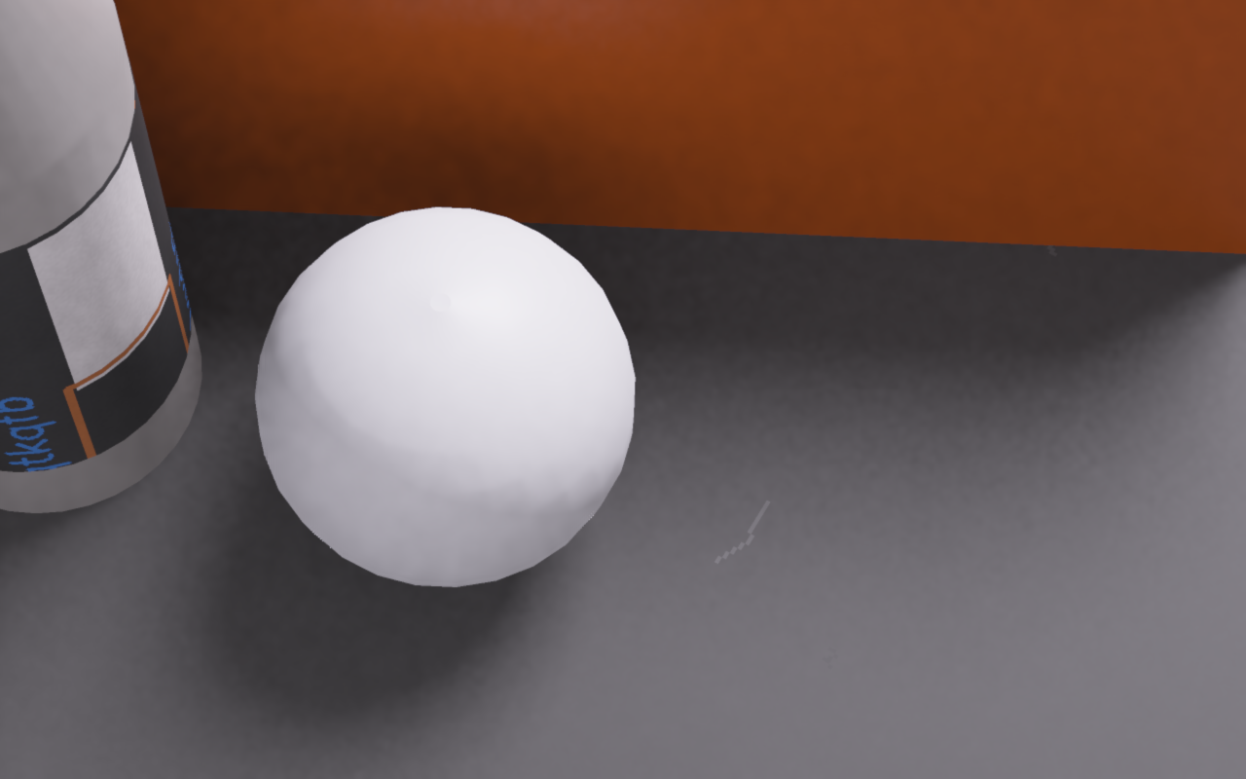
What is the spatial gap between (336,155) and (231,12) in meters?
0.040

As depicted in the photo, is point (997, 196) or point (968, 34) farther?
point (997, 196)

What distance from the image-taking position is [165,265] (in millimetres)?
354

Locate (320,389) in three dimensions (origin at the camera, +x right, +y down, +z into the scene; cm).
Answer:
(-4.2, 0.0, 33.6)

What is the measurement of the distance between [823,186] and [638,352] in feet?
0.135

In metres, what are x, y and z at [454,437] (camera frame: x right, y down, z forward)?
(-0.023, 0.007, 0.332)

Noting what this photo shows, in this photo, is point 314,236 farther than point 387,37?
Yes

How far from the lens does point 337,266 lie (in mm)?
345

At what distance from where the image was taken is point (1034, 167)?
15.32 inches

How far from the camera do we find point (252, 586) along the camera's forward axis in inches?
14.77

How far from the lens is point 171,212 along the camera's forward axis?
1.335ft

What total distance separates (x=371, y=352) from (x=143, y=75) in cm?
7.1

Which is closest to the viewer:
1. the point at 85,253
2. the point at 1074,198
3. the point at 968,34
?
the point at 85,253

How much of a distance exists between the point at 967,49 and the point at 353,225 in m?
0.110

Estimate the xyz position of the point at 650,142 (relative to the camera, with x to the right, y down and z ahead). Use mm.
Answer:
(4, -40, 386)

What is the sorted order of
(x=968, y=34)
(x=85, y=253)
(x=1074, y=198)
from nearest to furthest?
(x=85, y=253) → (x=968, y=34) → (x=1074, y=198)

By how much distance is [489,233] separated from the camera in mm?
346

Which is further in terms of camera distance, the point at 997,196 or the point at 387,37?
the point at 997,196

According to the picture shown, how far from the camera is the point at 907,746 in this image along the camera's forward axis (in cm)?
36.7

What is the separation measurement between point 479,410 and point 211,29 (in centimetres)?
7.7

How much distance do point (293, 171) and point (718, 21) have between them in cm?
8.2

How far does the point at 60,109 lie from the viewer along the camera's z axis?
303mm

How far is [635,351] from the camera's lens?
1.304 ft
